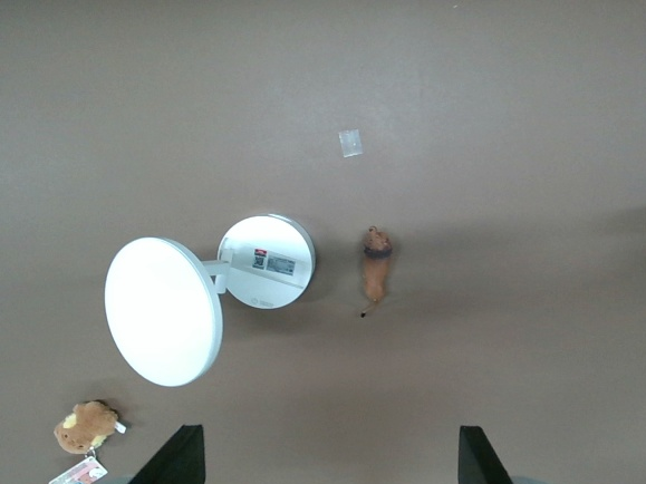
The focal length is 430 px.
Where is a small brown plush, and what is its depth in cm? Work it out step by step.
Location: (83, 432)
Edge pixels: (72, 413), (102, 442)
Size in pixels = √((102 − 72)² + (442 − 413)²) = 42 px
Actual size ≈ 5.7 cm
Depth = focal length × actual size / size in pixels = 430 × 5.7 / 42 = 58.4 cm
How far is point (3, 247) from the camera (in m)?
0.569
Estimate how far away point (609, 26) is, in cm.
49.3
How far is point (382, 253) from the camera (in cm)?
49.1
